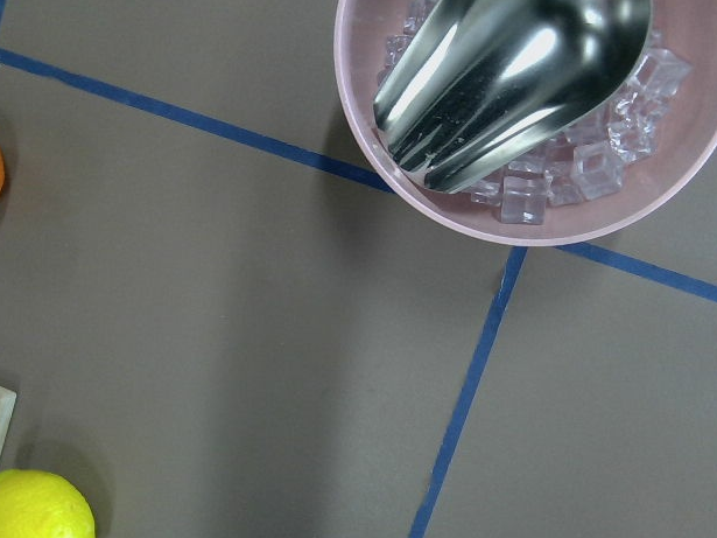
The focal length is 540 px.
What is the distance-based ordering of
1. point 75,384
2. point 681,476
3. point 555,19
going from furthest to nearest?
1. point 75,384
2. point 681,476
3. point 555,19

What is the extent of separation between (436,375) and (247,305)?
14.0 centimetres

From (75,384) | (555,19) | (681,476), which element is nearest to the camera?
(555,19)

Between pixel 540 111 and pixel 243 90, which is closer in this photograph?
pixel 540 111

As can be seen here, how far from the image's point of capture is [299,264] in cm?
37.4

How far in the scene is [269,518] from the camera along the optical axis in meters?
0.386

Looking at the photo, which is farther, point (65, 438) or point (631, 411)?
point (65, 438)

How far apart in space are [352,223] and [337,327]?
73 millimetres

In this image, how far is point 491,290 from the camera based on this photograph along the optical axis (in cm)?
36.4

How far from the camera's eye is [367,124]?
29.1cm

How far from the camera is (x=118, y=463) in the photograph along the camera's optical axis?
39.3 centimetres

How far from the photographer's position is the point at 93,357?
15.38 inches

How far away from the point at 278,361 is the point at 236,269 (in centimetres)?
7.1

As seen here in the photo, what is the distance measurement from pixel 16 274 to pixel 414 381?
297mm

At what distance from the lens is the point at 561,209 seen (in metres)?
0.315

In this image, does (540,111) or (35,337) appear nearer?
(540,111)

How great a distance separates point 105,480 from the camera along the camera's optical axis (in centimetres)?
39.5

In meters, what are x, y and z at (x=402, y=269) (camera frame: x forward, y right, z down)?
(0.369, 0.030, 0.000)

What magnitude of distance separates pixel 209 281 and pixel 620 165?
27.3 centimetres

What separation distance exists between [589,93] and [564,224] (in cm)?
6.8

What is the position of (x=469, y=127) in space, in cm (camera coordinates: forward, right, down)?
(29.5, 6.1, -7.7)

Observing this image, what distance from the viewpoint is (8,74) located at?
38.5 cm

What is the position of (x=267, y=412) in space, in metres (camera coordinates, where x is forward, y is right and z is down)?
(0.382, -0.064, 0.102)
